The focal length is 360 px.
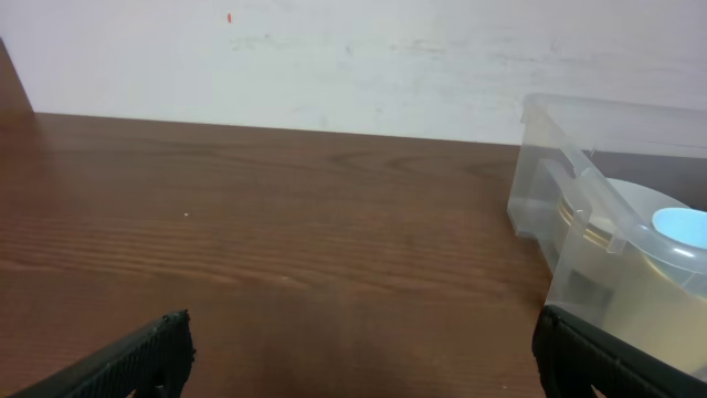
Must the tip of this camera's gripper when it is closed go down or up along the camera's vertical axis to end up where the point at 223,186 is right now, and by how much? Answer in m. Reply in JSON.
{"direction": "up", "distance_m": 0.051}

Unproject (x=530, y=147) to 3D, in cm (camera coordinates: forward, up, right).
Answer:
(37.1, 5.4, 18.1)

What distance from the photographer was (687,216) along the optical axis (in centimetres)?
24.5

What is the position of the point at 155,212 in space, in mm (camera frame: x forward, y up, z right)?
(398, -15, -224)

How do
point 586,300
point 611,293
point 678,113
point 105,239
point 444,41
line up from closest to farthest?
point 611,293 < point 586,300 < point 105,239 < point 678,113 < point 444,41

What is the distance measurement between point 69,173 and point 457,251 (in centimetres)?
49.1

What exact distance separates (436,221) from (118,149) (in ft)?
1.507

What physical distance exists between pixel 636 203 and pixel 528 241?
11.2cm

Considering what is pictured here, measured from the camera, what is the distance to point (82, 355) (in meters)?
0.254

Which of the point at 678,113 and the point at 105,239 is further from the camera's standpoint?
the point at 678,113

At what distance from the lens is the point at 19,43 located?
548 mm

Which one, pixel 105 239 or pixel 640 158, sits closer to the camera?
pixel 105 239

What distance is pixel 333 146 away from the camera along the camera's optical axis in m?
0.565

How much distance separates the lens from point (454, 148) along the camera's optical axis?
585 millimetres

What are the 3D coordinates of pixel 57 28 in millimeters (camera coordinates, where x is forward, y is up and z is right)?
(533, 258, -448)

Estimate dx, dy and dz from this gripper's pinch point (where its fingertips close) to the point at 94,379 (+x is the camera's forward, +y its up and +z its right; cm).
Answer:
(-3.4, 0.2, -4.5)

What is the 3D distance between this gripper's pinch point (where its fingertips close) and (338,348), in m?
0.193

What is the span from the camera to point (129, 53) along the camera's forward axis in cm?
54.9

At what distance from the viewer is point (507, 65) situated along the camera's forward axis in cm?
54.2

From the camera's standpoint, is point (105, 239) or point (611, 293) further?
point (105, 239)

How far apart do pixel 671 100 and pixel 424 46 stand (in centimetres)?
40.6

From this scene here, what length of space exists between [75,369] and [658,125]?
1.709 ft

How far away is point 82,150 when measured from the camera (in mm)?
506

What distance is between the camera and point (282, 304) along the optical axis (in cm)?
30.3

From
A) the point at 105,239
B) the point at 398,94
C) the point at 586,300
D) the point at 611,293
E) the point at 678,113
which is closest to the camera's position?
the point at 611,293

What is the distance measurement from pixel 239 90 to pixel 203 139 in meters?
0.098

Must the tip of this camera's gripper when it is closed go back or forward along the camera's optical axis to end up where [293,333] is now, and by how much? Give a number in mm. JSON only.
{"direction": "forward", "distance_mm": 185}
